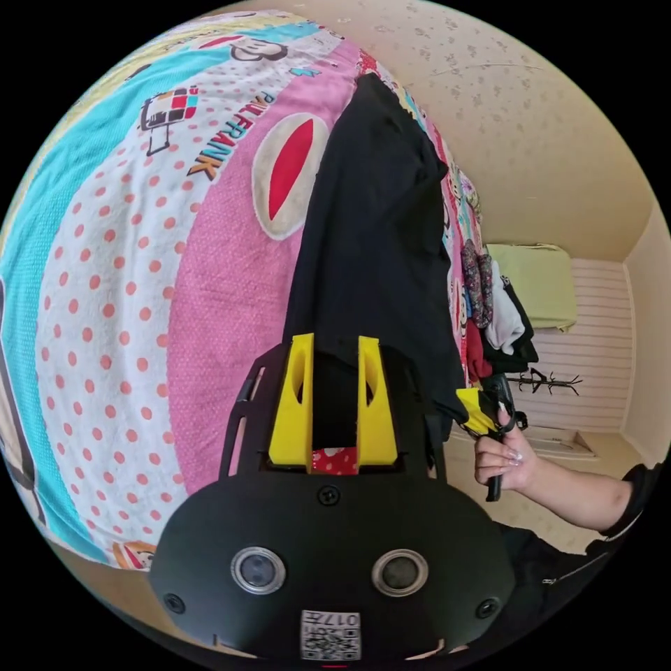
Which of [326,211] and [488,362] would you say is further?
[488,362]

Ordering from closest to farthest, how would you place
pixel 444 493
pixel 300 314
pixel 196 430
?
pixel 444 493
pixel 196 430
pixel 300 314

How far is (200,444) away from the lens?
113 mm

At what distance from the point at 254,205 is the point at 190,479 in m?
0.232

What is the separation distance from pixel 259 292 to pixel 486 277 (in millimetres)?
918

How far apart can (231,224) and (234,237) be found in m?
0.012

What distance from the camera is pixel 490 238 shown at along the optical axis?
1.841m

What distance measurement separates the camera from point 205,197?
0.355 feet

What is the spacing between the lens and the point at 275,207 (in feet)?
0.519

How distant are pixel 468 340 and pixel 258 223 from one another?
89.7 centimetres

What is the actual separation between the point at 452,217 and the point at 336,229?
2.642 feet

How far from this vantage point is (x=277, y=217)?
16.2 centimetres

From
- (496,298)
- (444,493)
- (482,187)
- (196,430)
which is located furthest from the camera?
(482,187)

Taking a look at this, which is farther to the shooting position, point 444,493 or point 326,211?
point 326,211

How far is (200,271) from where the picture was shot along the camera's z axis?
0.393ft

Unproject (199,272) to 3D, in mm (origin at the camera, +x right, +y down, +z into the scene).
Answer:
(-104, -50, 119)

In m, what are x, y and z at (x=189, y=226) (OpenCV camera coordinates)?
(-0.112, -0.085, 0.107)

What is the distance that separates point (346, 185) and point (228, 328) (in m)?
0.216

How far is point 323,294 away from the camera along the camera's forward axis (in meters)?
0.196

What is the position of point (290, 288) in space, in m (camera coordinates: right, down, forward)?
(-0.046, -0.048, 0.177)

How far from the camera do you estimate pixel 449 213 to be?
25.78 inches

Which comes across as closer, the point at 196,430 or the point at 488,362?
the point at 196,430

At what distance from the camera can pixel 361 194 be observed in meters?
0.216
